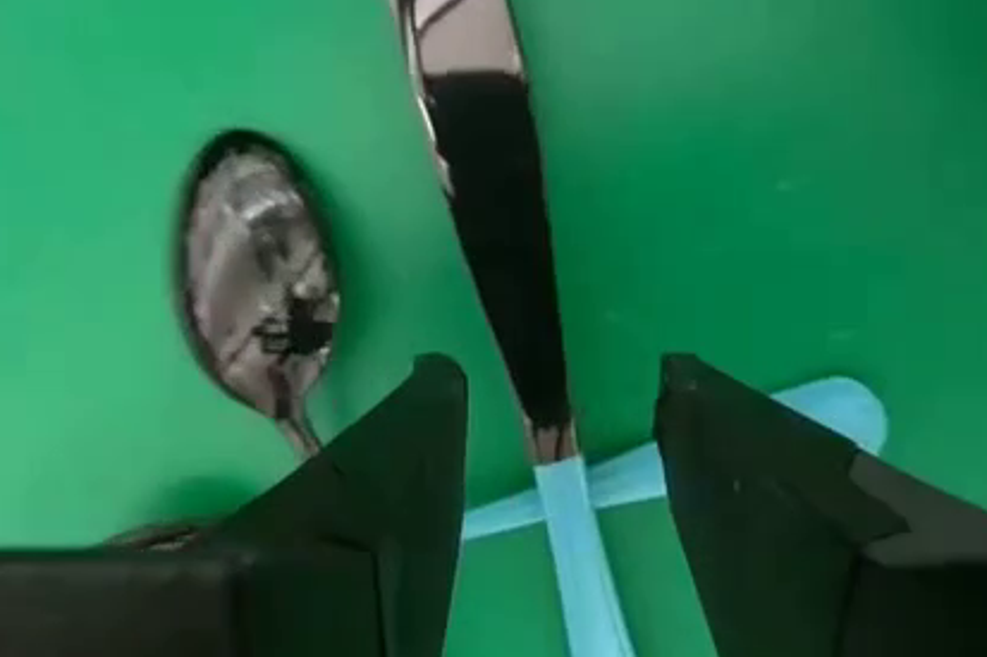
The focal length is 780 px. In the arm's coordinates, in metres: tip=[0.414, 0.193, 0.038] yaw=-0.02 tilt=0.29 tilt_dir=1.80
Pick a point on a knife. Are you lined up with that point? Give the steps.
Knife: at (483, 137)
Spot straight below the gripper: (560, 357)
Offset right in the picture ≈ -0.014 m
Offset up in the picture ≈ 0.040 m
Picture right, in the arm's axes = (cos(yaw), sin(yaw)) = (cos(-0.02), sin(-0.02)) = (1.000, -0.020)
Picture up, in the arm's axes = (-sin(yaw), cos(yaw)) = (0.020, 1.000)
Move = offset right × picture right + offset up × picture up = -0.014 × (1.000, -0.020) + 0.040 × (0.020, 1.000) = (-0.013, 0.040) m
Target = tip + move = (0.414, 0.193) + (-0.013, 0.040) = (0.401, 0.233) m
Length of the move = √((-0.013)² + 0.040²) = 0.042 m
Lined up (within 0.02 m)? 0.042 ≥ 0.02, so no
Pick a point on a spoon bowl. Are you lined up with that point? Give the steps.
Spoon bowl: at (256, 280)
Spot straight below the gripper: (560, 357)
Offset right in the picture ≈ -0.055 m
Offset up in the picture ≈ 0.014 m
Picture right, in the arm's axes = (cos(yaw), sin(yaw)) = (cos(-0.02), sin(-0.02)) = (1.000, -0.020)
Picture up, in the arm's axes = (-sin(yaw), cos(yaw)) = (0.020, 1.000)
Move = offset right × picture right + offset up × picture up = -0.055 × (1.000, -0.020) + 0.014 × (0.020, 1.000) = (-0.055, 0.015) m
Target = tip + move = (0.414, 0.193) + (-0.055, 0.015) = (0.359, 0.208) m
Length of the move = √((-0.055)² + 0.015²) = 0.057 m
Lined up (within 0.02 m)? 0.057 ≥ 0.02, so no
